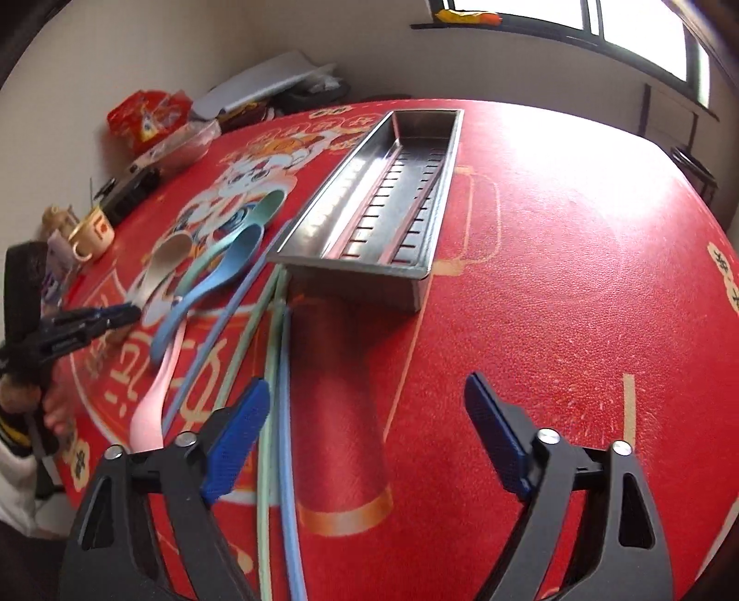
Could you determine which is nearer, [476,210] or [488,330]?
[488,330]

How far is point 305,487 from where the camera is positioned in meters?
0.12

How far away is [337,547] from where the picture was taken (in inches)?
3.86

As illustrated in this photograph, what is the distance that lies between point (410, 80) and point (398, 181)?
1088mm

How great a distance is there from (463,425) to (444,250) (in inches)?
4.67

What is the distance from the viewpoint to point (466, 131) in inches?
12.43

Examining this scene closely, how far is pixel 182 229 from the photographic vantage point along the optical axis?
317 millimetres

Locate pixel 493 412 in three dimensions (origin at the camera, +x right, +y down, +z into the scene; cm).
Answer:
(4.2, 3.4, 8.2)

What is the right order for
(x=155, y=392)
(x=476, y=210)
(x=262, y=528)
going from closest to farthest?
(x=262, y=528) < (x=155, y=392) < (x=476, y=210)

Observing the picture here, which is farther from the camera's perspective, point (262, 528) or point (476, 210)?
point (476, 210)

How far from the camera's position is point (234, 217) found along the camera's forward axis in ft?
0.95

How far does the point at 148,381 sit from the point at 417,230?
24.8 centimetres

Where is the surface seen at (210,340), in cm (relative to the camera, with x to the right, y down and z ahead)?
(-11.1, 2.3, 18.4)

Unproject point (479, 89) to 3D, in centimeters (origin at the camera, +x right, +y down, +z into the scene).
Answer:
(47.4, -89.8, 85.5)

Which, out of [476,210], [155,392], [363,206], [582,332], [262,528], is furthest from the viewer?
[363,206]

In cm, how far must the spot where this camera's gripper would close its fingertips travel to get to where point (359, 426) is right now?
2.4

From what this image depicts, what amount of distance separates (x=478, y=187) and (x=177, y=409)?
30.4cm

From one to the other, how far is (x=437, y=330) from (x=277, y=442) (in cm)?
10.7

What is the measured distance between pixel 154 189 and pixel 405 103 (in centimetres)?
61.1

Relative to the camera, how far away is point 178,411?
157 mm

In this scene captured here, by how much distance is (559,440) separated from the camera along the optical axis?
0.06 m

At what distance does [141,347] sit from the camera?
0.20 m

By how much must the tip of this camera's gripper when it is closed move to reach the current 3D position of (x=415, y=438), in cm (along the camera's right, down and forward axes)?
(2.3, 2.6, -0.4)

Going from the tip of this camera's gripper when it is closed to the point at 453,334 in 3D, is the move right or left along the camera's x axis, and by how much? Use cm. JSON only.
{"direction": "right", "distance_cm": 4.9}

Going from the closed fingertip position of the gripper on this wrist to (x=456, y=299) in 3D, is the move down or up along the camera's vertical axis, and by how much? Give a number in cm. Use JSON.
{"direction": "up", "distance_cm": 4.1}

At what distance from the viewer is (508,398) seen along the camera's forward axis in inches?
4.92

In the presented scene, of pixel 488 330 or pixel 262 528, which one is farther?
pixel 488 330
